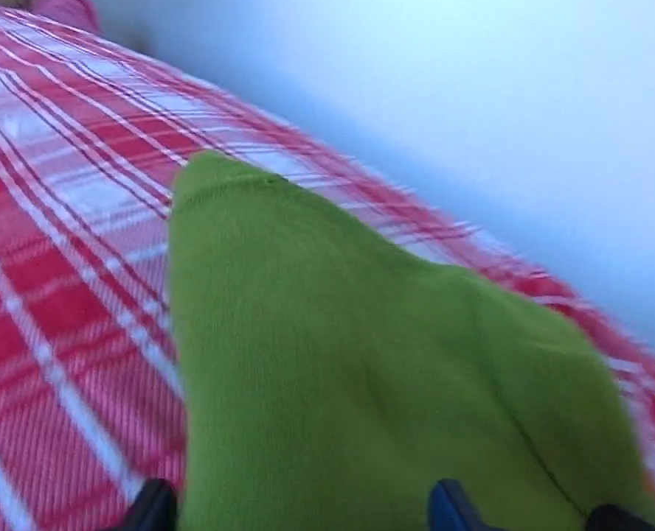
Comparing the spot at (158, 34) and the spot at (102, 369), the more distant object is the spot at (158, 34).
Comparing the spot at (125, 186) and the spot at (421, 379), the more distant object is the spot at (125, 186).
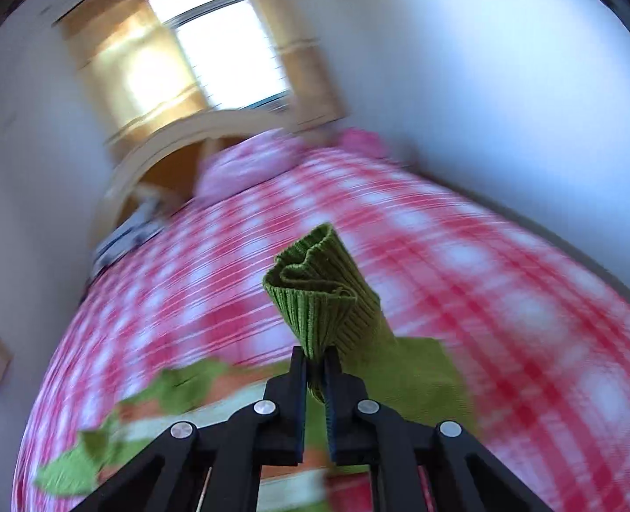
Comparing the spot at (293, 105) and the spot at (364, 221), the more distant object is the spot at (293, 105).
Comparing the spot at (191, 299) and the spot at (236, 347), the more distant object is the spot at (191, 299).
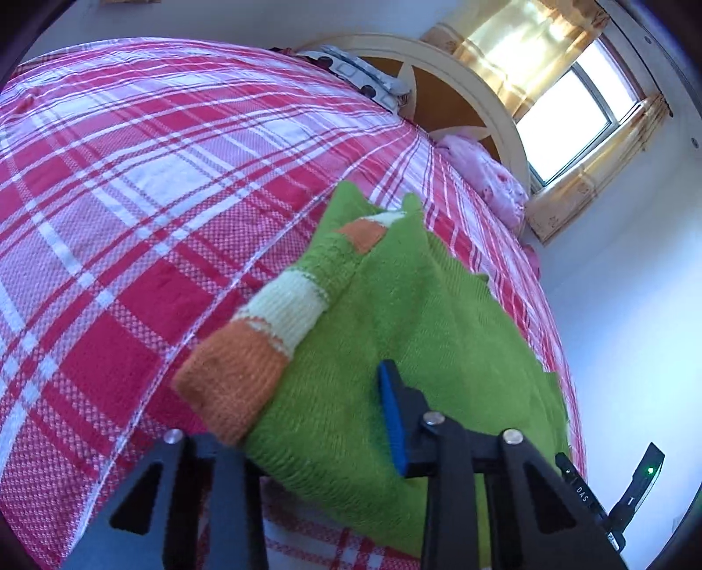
Comparing the spot at (138, 164) and the spot at (251, 390), the more distant object is the spot at (138, 164).
Comparing the spot at (394, 448) and the spot at (255, 213), the more distant object is the spot at (255, 213).
